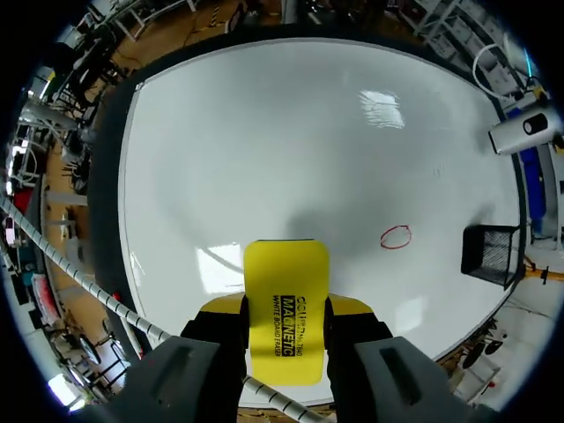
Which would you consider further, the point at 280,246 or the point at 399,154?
the point at 399,154

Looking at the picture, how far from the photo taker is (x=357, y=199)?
18.7cm

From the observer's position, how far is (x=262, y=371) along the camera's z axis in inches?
3.39

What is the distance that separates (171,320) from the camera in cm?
18.4

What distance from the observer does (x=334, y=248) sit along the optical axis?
7.32 inches

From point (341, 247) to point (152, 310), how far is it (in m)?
0.265

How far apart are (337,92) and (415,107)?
126mm

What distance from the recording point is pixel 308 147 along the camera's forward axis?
0.188 m

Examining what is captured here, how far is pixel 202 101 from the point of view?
19.0 cm

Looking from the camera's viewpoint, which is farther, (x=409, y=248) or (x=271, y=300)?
(x=409, y=248)

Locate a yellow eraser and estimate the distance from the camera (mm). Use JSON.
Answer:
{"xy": [284, 304], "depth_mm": 93}

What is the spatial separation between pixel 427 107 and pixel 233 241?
1.108 ft

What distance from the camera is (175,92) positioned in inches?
7.52

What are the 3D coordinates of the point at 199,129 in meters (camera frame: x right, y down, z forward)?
(-0.105, -0.103, 0.189)

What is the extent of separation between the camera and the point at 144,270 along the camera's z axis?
0.185 metres

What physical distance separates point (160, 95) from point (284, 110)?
0.659 ft

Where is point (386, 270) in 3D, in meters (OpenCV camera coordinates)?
(0.114, 0.062, 0.185)
